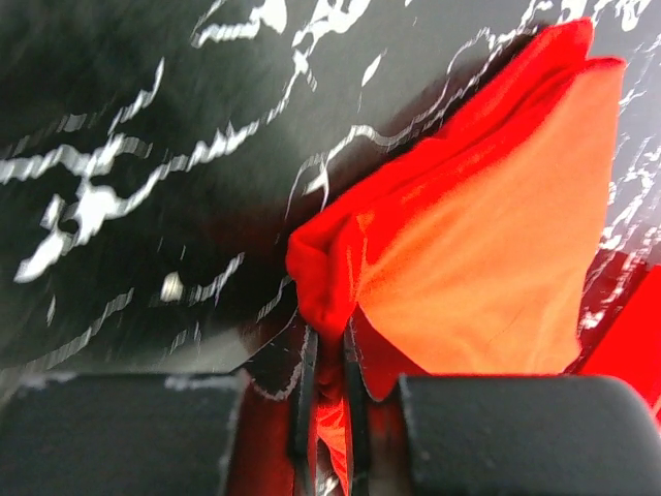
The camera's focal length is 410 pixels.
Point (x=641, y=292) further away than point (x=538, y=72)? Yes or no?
Yes
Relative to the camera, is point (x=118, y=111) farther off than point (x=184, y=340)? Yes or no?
No
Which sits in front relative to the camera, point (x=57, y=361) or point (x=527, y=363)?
Point (x=57, y=361)
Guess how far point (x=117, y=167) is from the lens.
9.8 cm
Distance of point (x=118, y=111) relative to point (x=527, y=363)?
27.0 cm
